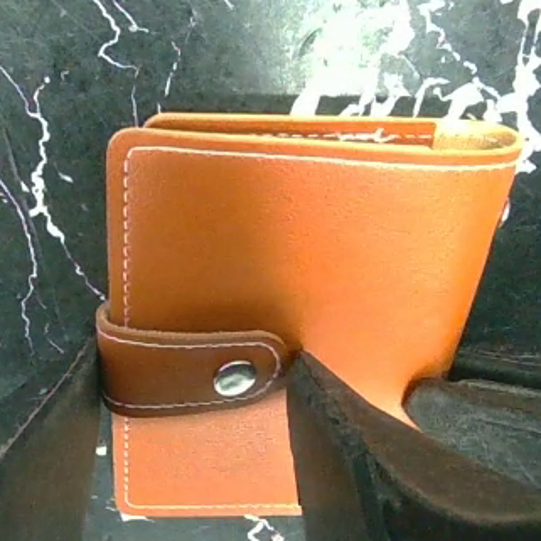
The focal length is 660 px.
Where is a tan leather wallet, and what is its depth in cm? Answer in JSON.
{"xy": [270, 238], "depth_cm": 12.4}
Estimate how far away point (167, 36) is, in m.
0.118
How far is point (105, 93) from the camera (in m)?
0.123
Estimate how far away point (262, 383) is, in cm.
14.0
